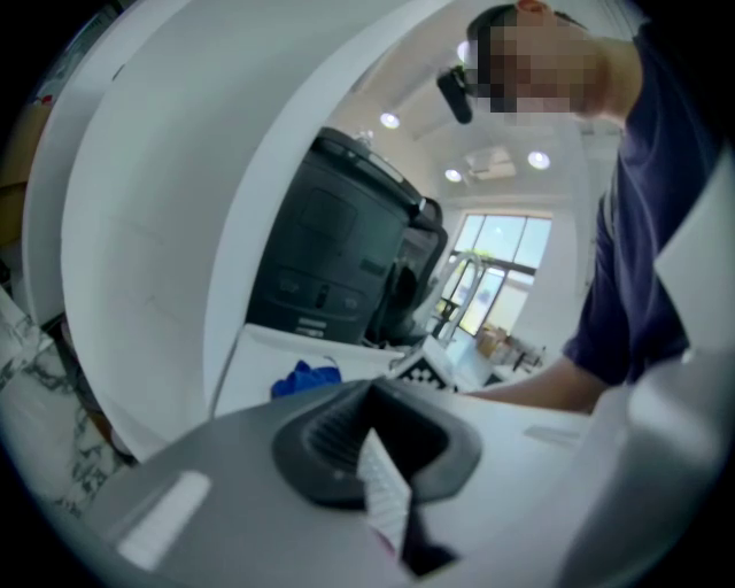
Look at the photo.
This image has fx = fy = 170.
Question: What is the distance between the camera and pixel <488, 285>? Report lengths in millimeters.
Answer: It's roughly 4668 mm from the lens.

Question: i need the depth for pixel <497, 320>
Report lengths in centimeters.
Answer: It's about 417.7 cm away.

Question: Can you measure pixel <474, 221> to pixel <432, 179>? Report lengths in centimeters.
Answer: approx 217.2 cm

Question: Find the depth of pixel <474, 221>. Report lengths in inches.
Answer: Somewhere near 215.6 in.

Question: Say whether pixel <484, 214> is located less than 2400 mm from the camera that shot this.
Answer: No.

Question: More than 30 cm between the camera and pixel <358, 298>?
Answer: Yes.

